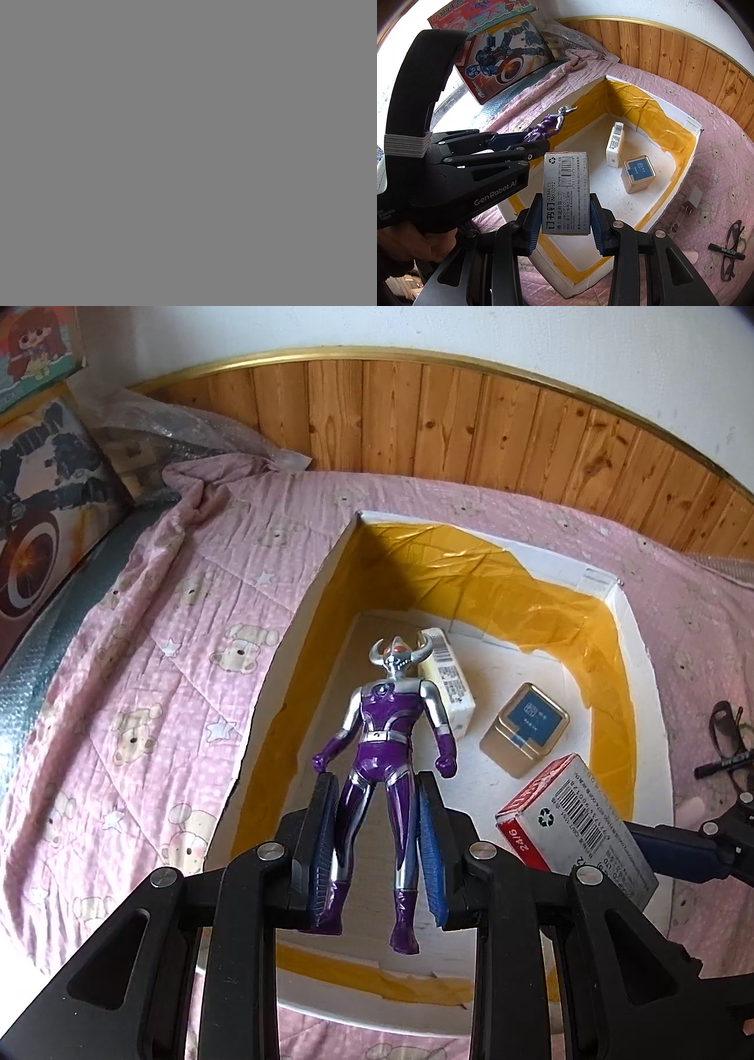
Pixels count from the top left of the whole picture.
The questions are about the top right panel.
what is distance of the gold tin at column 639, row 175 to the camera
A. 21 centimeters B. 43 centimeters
A.
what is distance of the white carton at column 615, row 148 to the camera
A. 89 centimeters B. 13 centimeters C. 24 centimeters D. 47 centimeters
C.
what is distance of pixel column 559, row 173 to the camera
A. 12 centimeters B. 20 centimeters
A.
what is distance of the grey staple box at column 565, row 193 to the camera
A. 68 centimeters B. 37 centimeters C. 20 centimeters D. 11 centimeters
D.
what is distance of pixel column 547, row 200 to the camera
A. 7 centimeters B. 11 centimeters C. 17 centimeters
B.
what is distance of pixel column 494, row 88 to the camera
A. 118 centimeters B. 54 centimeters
B.
